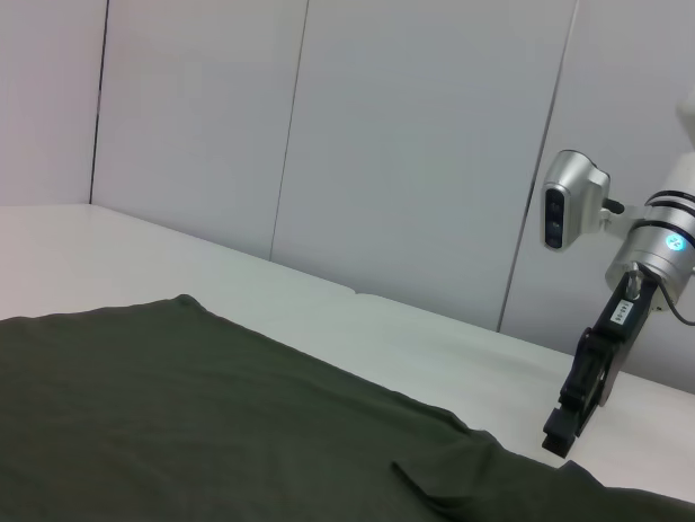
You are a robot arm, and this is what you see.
Does this frame include the cloth?
Answer: yes
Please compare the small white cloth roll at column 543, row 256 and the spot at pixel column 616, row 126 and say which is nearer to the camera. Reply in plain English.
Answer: This photo doesn't show any small white cloth roll.
Report the point-to-point distance between the spot at pixel column 498, row 204 and the spot at pixel column 284, row 116. Reply in plain English.
Answer: Close to 0.340 m.
depth from camera for the spot at pixel column 96, row 52
Reply in plain English.
Answer: Roughly 1.103 m from the viewpoint.
